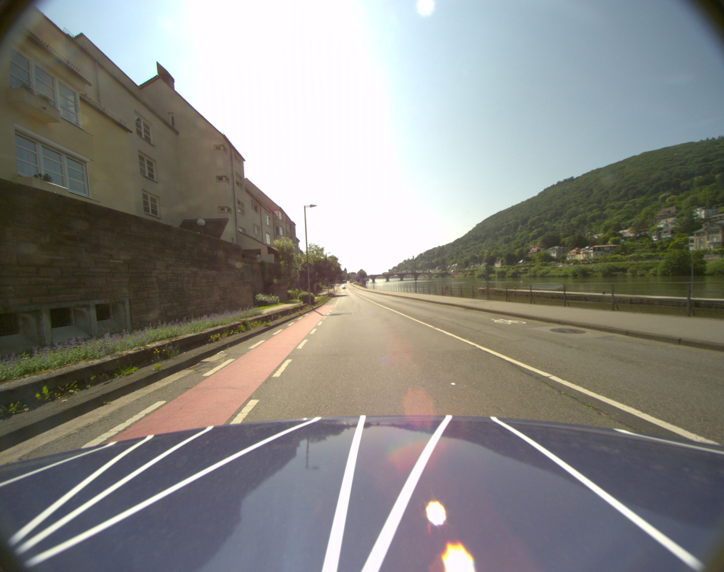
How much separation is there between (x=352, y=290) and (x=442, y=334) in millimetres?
64874

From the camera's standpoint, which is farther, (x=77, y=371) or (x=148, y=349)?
(x=148, y=349)

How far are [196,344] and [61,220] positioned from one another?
4907 millimetres

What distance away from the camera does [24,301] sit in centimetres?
574

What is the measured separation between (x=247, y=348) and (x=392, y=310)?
10990mm

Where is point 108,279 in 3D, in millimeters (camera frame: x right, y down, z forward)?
(-7684, -263, 7675)

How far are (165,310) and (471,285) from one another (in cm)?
1889

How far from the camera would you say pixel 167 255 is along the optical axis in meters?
10.0

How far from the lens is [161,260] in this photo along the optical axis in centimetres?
971

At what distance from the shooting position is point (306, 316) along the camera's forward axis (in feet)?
49.5

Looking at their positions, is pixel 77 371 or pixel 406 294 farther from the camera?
pixel 406 294

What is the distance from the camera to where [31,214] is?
234 inches

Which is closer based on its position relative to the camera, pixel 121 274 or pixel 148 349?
pixel 148 349

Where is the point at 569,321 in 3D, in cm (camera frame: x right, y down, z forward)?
(735, 117, 905)

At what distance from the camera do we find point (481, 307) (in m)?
14.8

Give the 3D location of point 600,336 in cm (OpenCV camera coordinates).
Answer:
(682, 138, 732)

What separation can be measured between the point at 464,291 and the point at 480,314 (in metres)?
8.45

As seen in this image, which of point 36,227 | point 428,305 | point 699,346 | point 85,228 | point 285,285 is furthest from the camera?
point 285,285

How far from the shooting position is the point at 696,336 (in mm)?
6191

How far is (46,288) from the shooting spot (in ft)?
20.1

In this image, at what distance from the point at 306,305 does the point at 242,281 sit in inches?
185

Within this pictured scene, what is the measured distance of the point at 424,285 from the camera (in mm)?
31215

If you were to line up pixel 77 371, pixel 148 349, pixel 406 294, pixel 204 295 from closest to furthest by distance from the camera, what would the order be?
pixel 77 371, pixel 148 349, pixel 204 295, pixel 406 294
